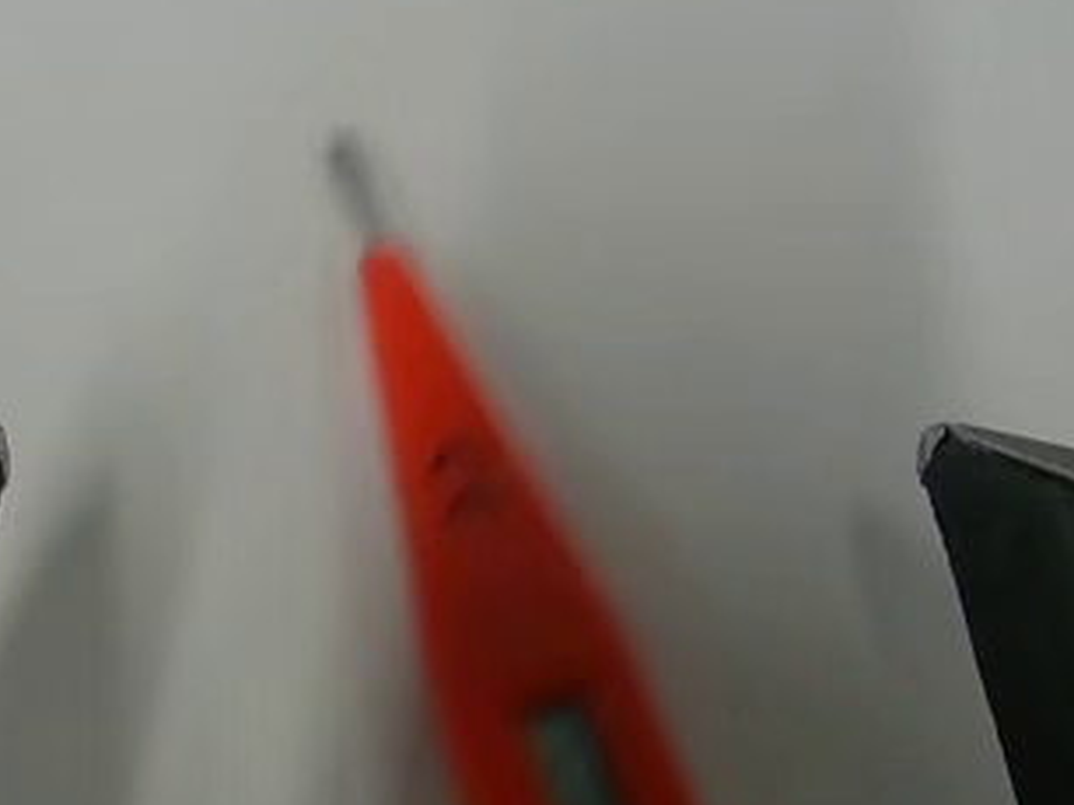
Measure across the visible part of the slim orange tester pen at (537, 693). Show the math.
Real span ≈ 1.7 cm
Opposite edges: (440, 732), (635, 654)
Span in pixels = √((635 − 440)² + (732 − 654)²) = 210 px
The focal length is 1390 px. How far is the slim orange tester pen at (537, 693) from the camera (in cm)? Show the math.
Depth = focal length × real span ÷ span in pixels = 1390 × 1.7 ÷ 210 = 11.3 cm
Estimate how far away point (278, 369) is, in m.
0.139
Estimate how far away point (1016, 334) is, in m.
0.135
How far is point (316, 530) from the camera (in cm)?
12.8
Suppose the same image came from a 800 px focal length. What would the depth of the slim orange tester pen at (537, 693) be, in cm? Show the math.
Depth = focal length × real span ÷ span in pixels = 800 × 1.7 ÷ 210 = 6.5 cm
